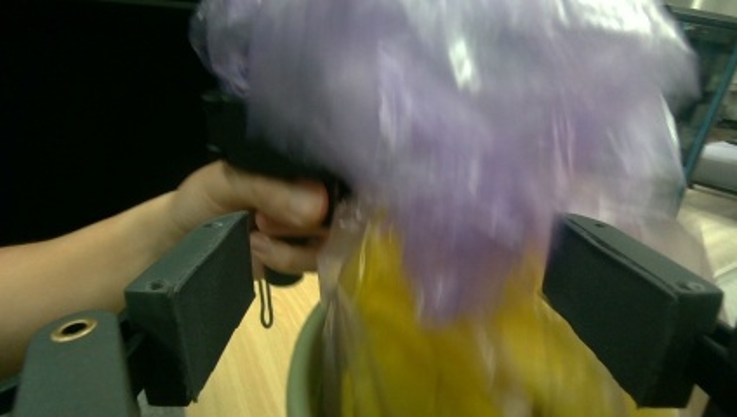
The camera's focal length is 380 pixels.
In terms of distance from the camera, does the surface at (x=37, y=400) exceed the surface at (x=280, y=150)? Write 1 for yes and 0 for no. 0
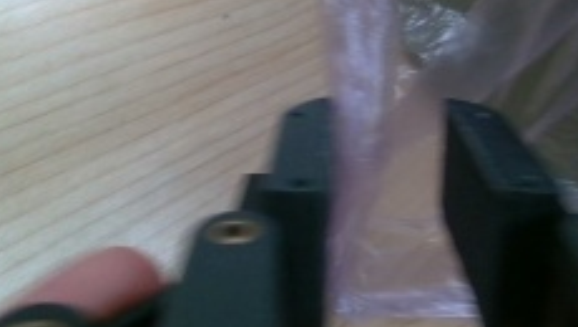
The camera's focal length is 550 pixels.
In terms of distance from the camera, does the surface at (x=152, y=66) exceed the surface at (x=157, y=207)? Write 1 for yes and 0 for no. 1
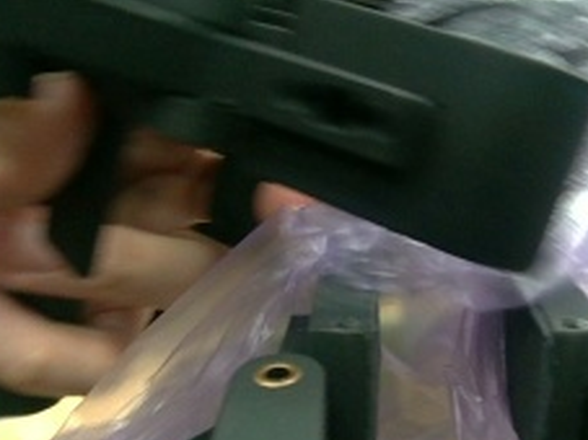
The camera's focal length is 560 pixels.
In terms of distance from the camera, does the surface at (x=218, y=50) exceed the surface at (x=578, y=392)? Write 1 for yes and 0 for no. 1
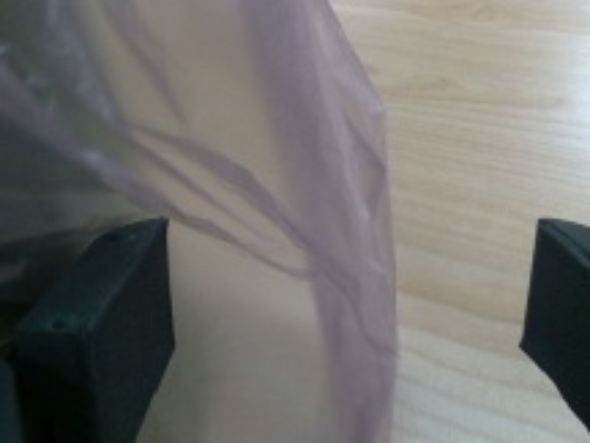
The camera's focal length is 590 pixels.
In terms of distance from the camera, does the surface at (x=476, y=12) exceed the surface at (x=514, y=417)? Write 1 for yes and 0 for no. 1
